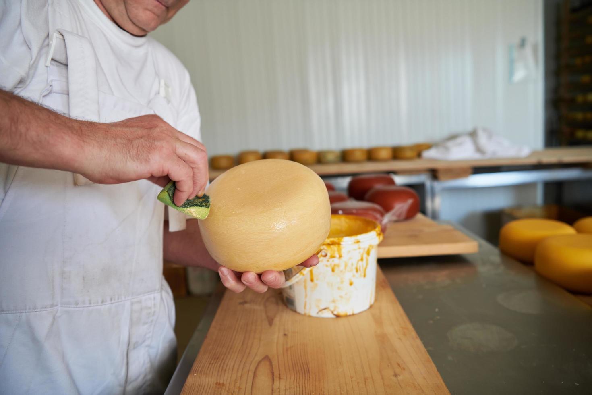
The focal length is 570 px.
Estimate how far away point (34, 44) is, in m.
0.963
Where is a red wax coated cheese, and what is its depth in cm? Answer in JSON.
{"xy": [395, 201], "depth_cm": 167.2}
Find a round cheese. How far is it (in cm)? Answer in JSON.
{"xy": [266, 216], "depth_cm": 87.0}
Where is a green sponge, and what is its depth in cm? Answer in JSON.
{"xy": [188, 205], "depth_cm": 87.8}
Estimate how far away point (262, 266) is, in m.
0.909
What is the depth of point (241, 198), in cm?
89.0
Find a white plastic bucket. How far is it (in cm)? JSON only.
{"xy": [337, 272], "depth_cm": 109.2}
